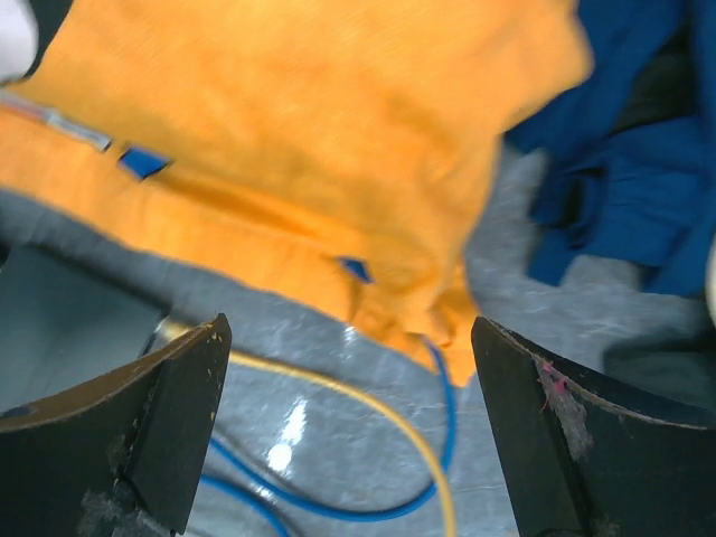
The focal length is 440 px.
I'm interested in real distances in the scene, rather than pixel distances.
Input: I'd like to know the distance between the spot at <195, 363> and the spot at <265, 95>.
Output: About 11.3 centimeters.
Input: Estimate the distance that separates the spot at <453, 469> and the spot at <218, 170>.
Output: About 27.7 centimeters.
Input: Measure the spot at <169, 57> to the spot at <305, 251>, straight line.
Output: About 14.3 centimeters.
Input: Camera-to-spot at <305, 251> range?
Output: About 28.8 centimeters.
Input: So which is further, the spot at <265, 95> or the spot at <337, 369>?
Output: The spot at <337, 369>.
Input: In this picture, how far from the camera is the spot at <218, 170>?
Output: About 21.5 centimeters.
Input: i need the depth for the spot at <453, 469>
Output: About 33.7 centimeters.
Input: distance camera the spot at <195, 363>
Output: About 11.7 centimeters.
